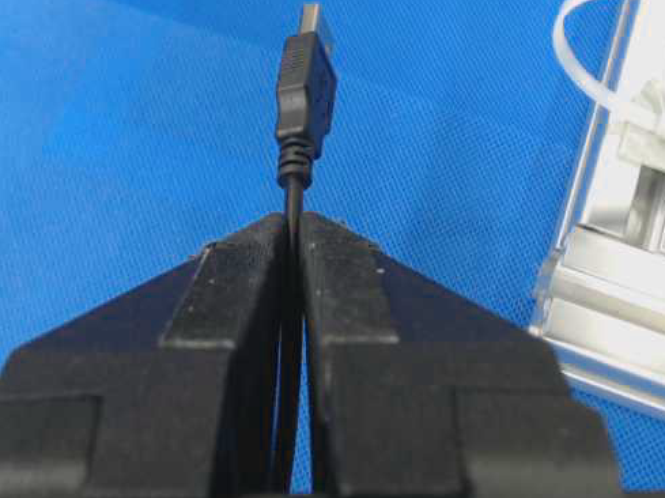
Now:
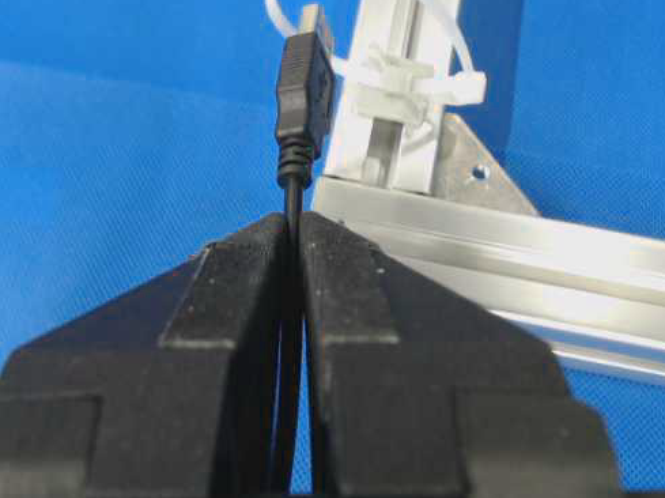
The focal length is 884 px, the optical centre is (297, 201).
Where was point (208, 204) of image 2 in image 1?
[424, 226]
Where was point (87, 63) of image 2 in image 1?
hidden
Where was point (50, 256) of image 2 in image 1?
hidden
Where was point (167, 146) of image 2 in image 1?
[383, 152]
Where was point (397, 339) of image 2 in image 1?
on the gripper
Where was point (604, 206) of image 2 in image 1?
out of view
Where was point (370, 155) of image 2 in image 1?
[631, 208]
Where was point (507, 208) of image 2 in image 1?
out of view
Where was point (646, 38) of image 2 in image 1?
out of view
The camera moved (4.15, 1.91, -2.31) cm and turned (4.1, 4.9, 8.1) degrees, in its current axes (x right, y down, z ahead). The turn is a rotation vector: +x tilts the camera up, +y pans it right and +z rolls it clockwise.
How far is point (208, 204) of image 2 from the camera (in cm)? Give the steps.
Same point in image 1: (424, 226)
Lens distortion: small
With the camera's turn undone = (424, 226) rotated by (-4.1, -4.9, -8.1) degrees = (355, 276)
Shift in x = 355 - 208 = 147 px
Pixels from centre = 355 - 297 = 58 px
Depth = (focal length * move right - pixels from centre * move ahead) / shift = (884 * 4.15 - 58 * (-2.31)) / 147 = (3668.6 - (-133.98)) / 147 = 3802.58 / 147 = 25.9 cm
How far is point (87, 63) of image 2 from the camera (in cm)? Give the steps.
Same point in image 1: hidden, so can't triangulate
Estimated depth ~ 28.4 cm
